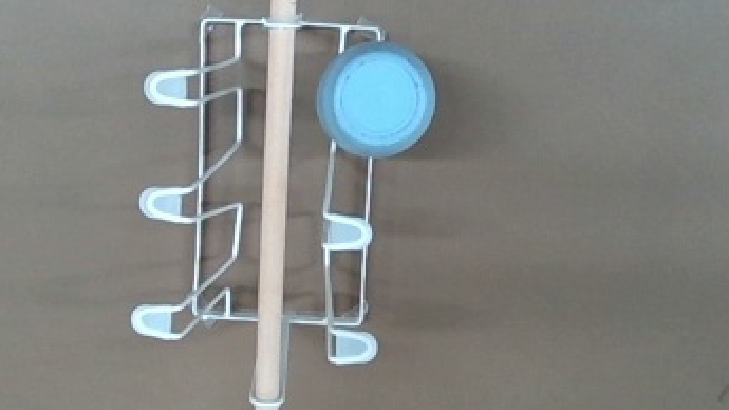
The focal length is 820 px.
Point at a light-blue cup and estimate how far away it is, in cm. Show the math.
Position in the image: (372, 98)
Endpoints: (318, 101), (436, 101)
Size in the image = 436 - 318 = 118 px
True size ≈ 6.6 cm
Distance = focal length · true size / size in the image = 820 · 6.6 / 118 = 45.9 cm
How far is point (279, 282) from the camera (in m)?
0.463
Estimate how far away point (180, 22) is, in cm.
60.9
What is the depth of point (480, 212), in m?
0.629
